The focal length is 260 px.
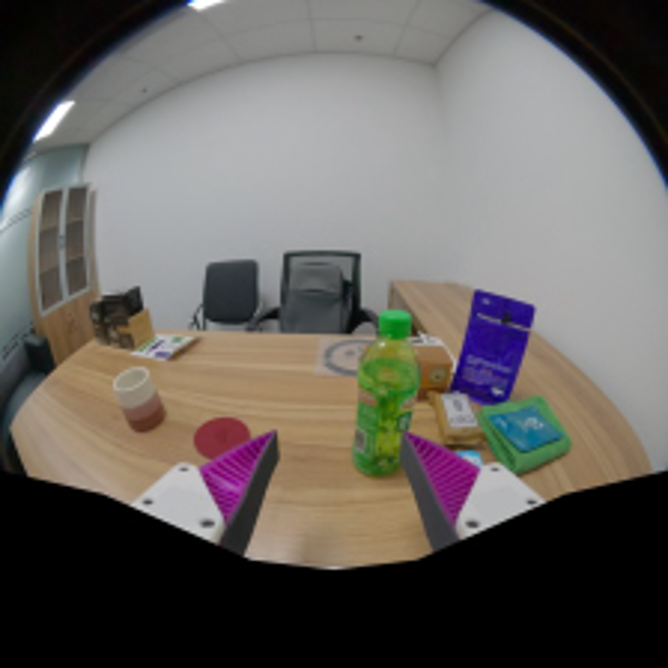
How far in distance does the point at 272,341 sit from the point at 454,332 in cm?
51.8

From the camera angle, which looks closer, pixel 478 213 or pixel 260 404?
pixel 260 404

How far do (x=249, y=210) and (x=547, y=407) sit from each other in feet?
5.757

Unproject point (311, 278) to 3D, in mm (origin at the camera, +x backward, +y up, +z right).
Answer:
(-1223, 256, -115)

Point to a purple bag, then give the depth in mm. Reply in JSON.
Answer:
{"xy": [493, 344], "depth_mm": 385}

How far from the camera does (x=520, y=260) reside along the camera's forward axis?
834mm

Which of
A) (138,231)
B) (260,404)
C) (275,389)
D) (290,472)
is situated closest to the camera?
(290,472)

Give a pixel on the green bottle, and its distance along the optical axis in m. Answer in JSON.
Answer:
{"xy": [386, 398], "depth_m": 0.238}

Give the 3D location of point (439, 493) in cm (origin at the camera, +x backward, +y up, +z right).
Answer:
(-8.2, -6.3, 4.1)

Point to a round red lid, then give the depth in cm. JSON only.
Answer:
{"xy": [228, 436], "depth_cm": 33.7}

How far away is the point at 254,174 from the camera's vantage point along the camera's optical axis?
4.600ft

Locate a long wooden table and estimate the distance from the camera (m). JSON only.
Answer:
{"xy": [299, 383], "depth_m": 0.482}

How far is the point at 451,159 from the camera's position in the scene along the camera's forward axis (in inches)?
51.70

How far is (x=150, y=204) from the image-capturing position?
1.398 meters

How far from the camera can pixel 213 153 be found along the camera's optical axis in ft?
4.318

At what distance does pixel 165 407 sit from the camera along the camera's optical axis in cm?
38.2

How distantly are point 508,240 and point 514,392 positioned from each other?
31.85 inches

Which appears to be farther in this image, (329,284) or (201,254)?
(201,254)

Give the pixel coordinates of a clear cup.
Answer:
(138, 398)

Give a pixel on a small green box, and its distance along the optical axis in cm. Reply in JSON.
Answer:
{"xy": [508, 454], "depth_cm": 26.7}

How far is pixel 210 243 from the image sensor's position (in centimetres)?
155.3

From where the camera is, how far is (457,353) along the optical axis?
59.2cm

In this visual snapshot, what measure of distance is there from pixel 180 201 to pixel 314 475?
1916 mm
